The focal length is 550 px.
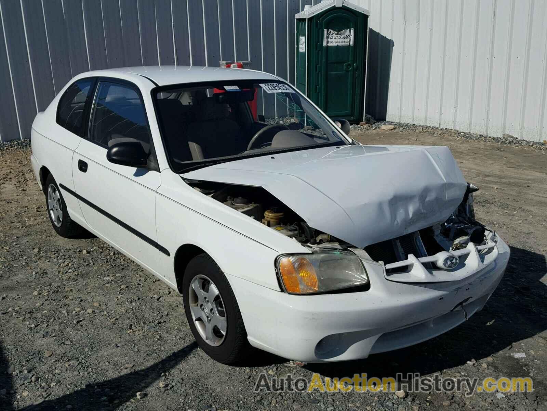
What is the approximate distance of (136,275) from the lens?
454cm

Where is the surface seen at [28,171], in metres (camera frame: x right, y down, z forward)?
(-3.56, -0.49, 7.93)

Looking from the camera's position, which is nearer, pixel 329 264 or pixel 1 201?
pixel 329 264

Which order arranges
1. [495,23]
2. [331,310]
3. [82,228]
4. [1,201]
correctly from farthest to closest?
[495,23] → [1,201] → [82,228] → [331,310]

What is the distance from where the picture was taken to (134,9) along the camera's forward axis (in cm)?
970

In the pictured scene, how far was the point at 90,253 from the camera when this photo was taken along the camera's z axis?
16.3 feet

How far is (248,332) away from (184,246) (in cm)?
72

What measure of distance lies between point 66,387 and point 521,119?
8728 millimetres

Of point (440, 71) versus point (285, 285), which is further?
point (440, 71)

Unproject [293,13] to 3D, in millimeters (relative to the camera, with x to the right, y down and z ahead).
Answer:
(416, -3996, 11375)

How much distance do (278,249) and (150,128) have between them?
1.52 metres

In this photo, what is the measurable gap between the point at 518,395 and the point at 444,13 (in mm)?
8798

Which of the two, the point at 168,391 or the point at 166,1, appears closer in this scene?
the point at 168,391

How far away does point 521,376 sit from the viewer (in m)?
3.17

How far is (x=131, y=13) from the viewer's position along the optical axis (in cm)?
969

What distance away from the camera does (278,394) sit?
119 inches

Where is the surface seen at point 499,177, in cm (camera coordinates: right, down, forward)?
(308, -37, 745)

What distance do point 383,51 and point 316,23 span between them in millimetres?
1797

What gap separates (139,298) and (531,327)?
2.80 meters

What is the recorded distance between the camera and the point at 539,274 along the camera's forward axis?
14.8 feet

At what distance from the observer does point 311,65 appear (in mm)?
10844

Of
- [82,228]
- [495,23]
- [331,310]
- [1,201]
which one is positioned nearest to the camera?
[331,310]

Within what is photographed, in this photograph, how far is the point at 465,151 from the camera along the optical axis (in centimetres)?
908
